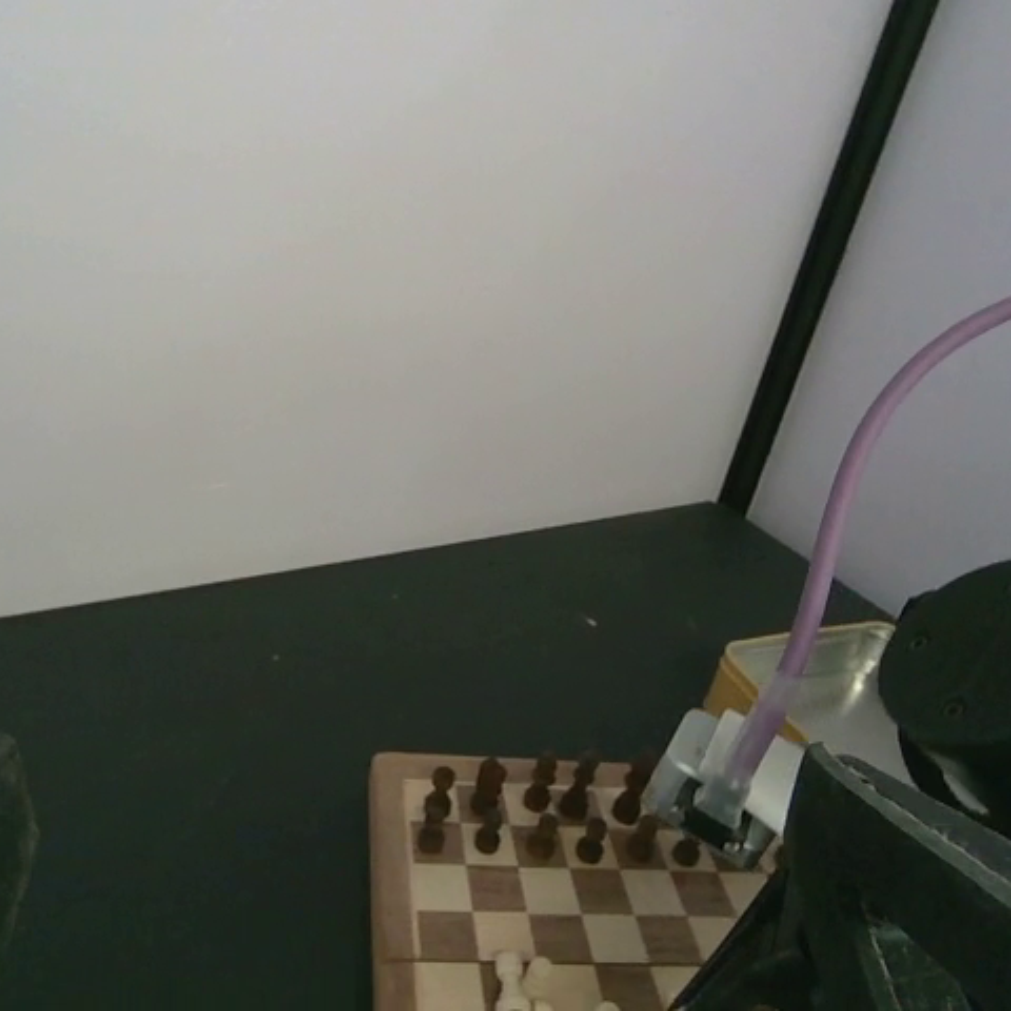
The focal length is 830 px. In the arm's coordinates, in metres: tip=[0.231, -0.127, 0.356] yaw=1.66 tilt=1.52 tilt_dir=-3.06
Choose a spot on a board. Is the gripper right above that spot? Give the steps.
Board: pixel (626, 927)
Spot straight below the gripper: below the picture
Offset right in the picture ≈ 0.159 m
Offset up in the picture ≈ 0.221 m
Picture right, in the arm's axes = (cos(yaw), sin(yaw)) = (cos(1.66), sin(1.66)) = (-0.089, 0.996)
Picture up, in the arm's axes = (-sin(yaw), cos(yaw)) = (-0.996, -0.089)
Move = offset right * picture right + offset up * picture up = 0.159 * (-0.089, 0.996) + 0.221 * (-0.996, -0.089) = (-0.234, 0.139) m
Goal = tip + move = (0.231, -0.127) + (-0.234, 0.139) = (-0.003, 0.012) m
Length of the move = sqrt((-0.234)^2 + 0.139^2) = 0.272 m
Lined up (within 0.02 m)? 0.272 >= 0.02, so no
